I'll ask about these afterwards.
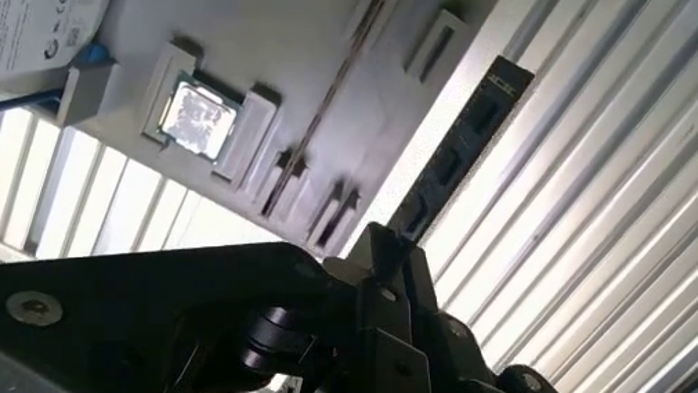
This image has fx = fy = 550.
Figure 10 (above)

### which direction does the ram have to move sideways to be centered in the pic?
left

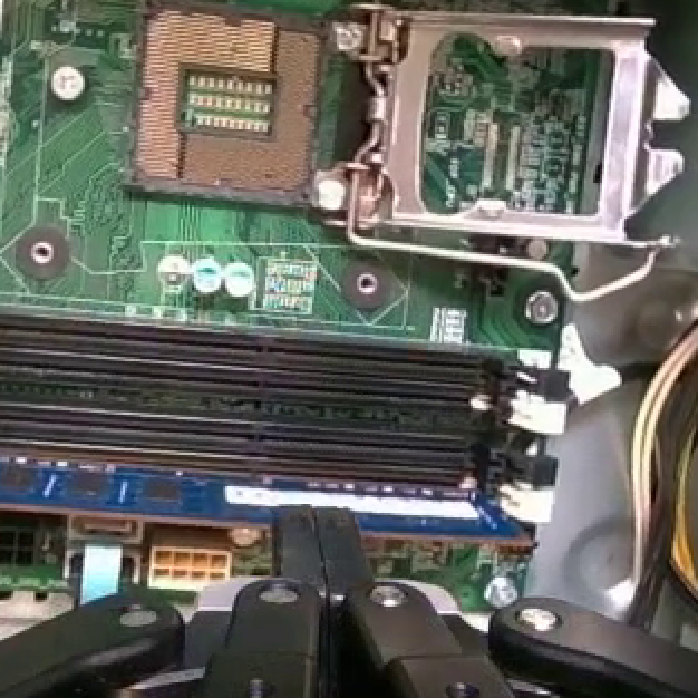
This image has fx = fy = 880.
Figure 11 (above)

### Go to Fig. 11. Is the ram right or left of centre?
left

